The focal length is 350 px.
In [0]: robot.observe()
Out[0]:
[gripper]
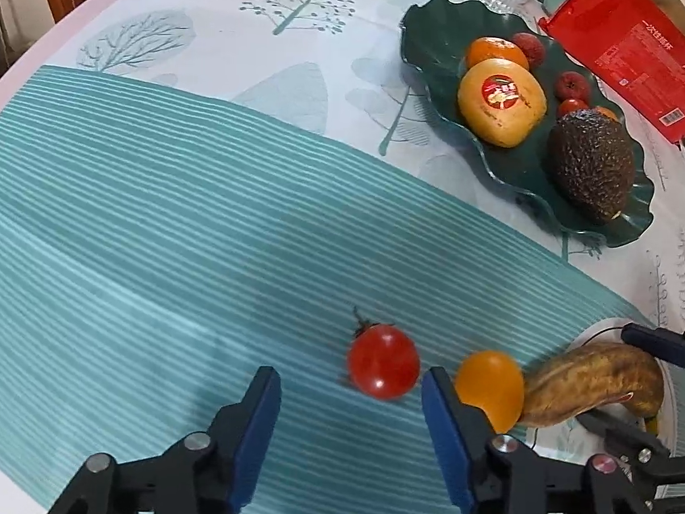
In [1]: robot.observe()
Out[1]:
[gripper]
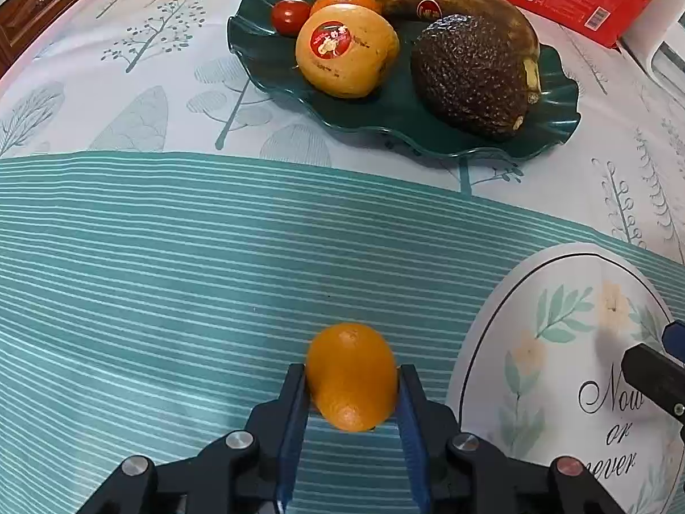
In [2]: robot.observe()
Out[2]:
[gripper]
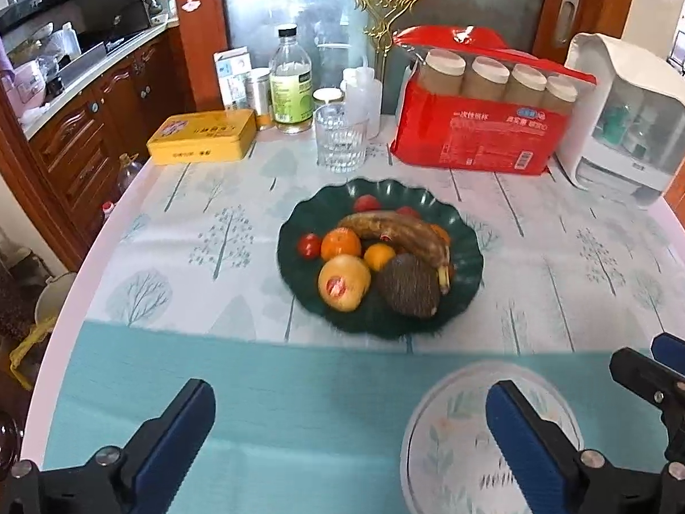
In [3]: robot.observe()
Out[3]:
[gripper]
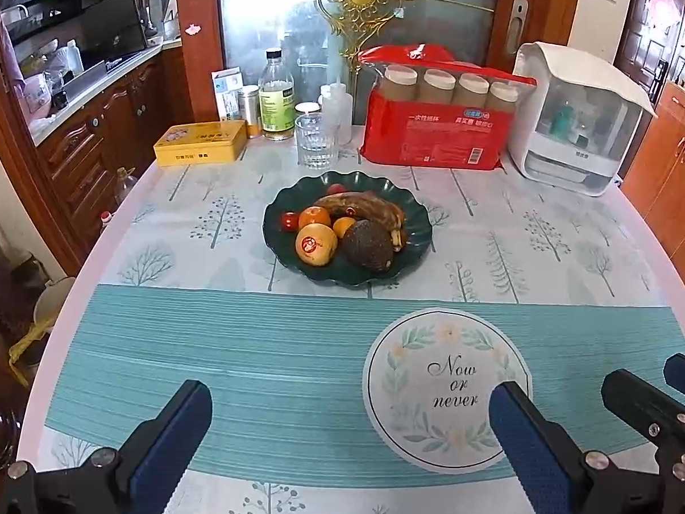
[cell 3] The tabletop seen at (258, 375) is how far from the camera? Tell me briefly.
Around 36.7 cm.
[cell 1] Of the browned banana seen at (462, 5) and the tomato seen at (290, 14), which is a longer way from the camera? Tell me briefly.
My answer is the tomato.
